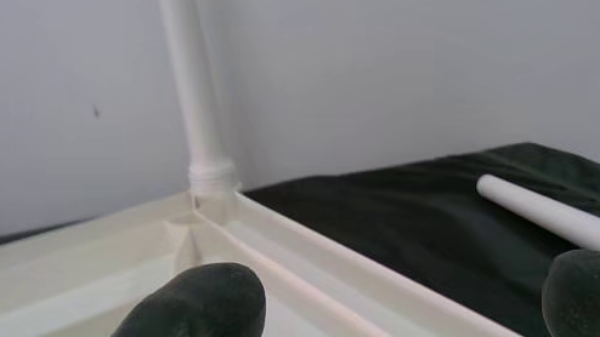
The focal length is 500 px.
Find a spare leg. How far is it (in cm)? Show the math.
Location: (576, 224)
Opposite edges: (570, 241), (582, 211)
Span in the image = √((582 - 570)² + (241 - 211)²) = 32 px
Physical span ≈ 3.0 cm
Depth = focal length × physical span / span in the image = 500 × 3.0 / 32 = 46.9 cm
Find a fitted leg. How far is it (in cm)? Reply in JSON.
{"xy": [192, 70], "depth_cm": 47.2}
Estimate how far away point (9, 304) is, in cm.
37.5
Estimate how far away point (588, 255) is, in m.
0.094
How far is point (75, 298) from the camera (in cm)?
38.2
